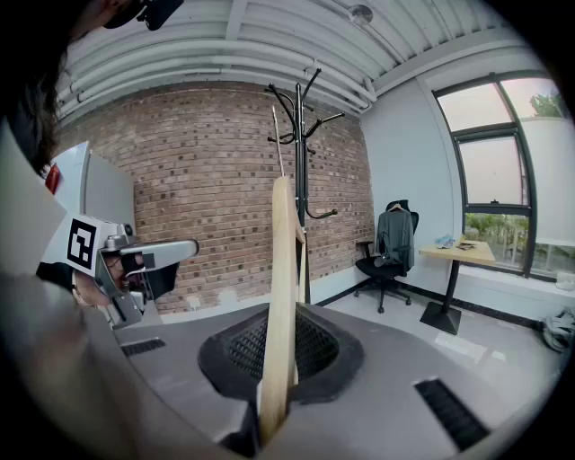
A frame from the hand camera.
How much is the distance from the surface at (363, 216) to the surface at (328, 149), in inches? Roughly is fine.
Around 39 inches.
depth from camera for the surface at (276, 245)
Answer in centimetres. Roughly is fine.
Around 10 centimetres.
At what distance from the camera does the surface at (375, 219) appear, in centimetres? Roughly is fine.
Around 184 centimetres.
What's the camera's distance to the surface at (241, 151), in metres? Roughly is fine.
Around 1.01 metres.
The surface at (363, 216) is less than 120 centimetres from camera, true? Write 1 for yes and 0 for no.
0
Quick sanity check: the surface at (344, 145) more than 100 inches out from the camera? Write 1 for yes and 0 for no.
0
